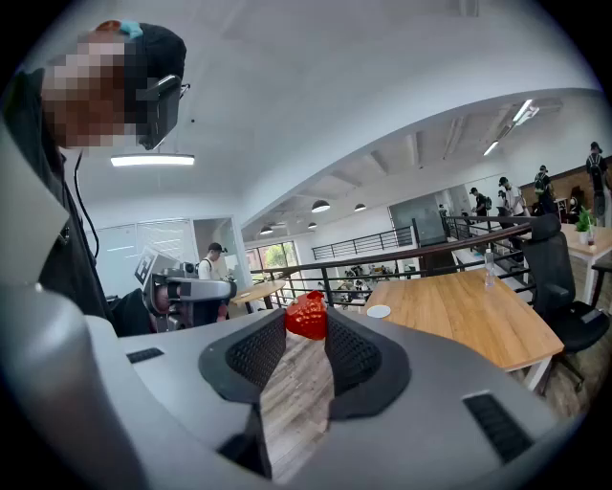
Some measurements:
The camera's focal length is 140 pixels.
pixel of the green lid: not visible
